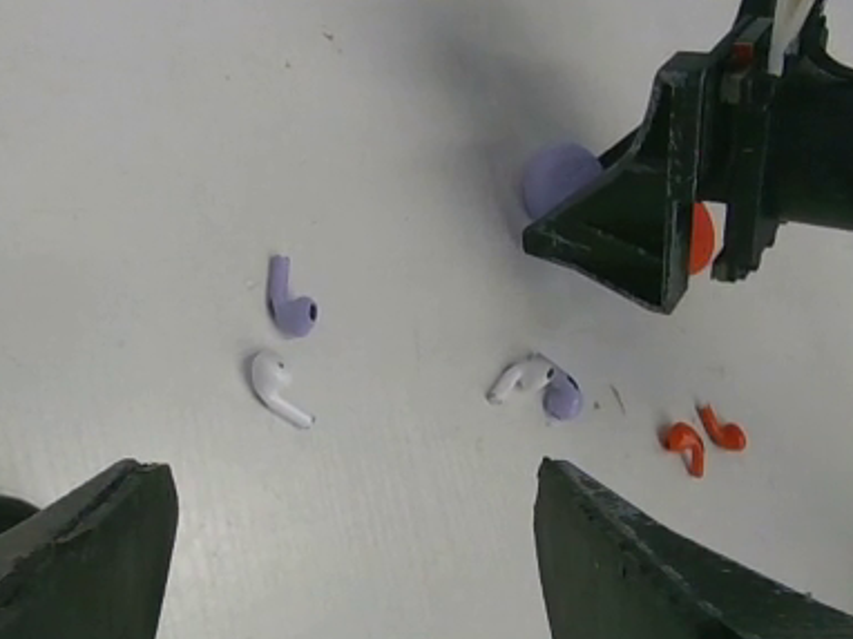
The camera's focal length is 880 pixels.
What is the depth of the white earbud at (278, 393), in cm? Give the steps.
True span: about 3.1 cm
Edge pixels: (257, 353), (295, 426)
Span in the image = sqrt((295 - 257)^2 + (426 - 353)^2) = 82 px
Depth = focal length * true span / span in the image = 880 * 3.1 / 82 = 33.3 cm
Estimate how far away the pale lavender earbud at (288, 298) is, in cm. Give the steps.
True span: about 3.0 cm
Edge pixels: (271, 264), (306, 334)
Span in the image = sqrt((306 - 271)^2 + (334 - 264)^2) = 78 px
Depth = focal length * true span / span in the image = 880 * 3.0 / 78 = 33.8 cm
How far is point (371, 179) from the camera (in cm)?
37.0
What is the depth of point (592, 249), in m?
0.38
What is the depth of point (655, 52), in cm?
50.2
